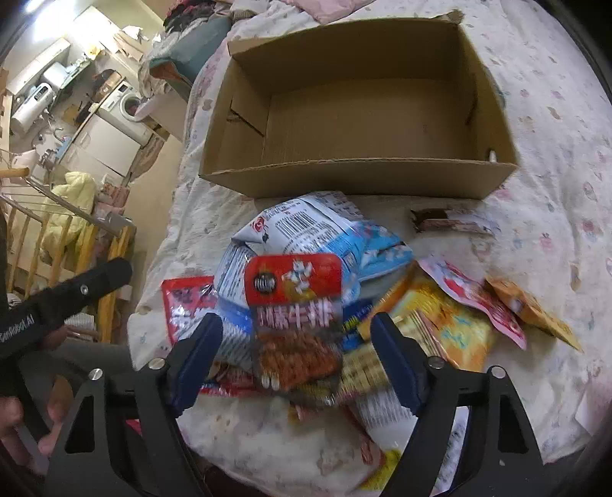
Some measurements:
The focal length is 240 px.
the surface at (x=218, y=116) distance from lens: 8.6 inches
measured distance the surface at (x=409, y=267) to the surface at (x=283, y=189): 5.8 inches
the surface at (x=368, y=373) range from camera: 4.7 inches
which farther the surface at (x=173, y=332) vs the surface at (x=283, y=189): the surface at (x=283, y=189)
